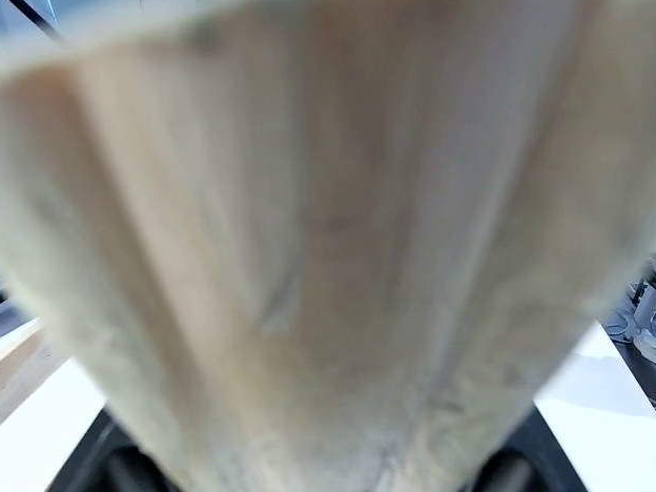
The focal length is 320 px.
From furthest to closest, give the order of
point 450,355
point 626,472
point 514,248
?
point 626,472
point 450,355
point 514,248

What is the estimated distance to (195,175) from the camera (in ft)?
0.303

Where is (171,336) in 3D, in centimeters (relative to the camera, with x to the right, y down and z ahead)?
(-4.5, 2.6, 9.0)

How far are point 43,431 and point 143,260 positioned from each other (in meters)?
0.326

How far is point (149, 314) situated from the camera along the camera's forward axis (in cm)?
6.1

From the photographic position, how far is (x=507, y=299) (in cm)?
5.3

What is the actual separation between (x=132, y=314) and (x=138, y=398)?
26 mm

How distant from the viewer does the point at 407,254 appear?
0.053 meters

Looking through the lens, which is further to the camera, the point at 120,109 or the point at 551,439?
the point at 120,109

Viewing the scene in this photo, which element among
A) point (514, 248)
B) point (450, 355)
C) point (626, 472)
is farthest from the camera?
point (626, 472)

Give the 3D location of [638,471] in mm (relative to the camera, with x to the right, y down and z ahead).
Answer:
(215, 155, 202)

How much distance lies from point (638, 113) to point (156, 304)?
0.097 m

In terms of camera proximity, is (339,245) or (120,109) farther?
(120,109)

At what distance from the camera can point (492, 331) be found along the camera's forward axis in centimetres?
6.5

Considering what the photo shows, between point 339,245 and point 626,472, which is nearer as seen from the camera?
point 339,245

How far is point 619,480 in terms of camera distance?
0.198 m

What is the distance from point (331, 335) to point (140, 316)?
0.037 meters

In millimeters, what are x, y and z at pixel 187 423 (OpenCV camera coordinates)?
(-34, 43, 74)

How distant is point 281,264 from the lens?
56 millimetres

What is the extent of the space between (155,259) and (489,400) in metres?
0.078

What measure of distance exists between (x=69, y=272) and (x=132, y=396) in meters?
0.033

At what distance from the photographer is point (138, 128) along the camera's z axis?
8.5 centimetres

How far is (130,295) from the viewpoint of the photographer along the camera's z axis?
0.205 feet
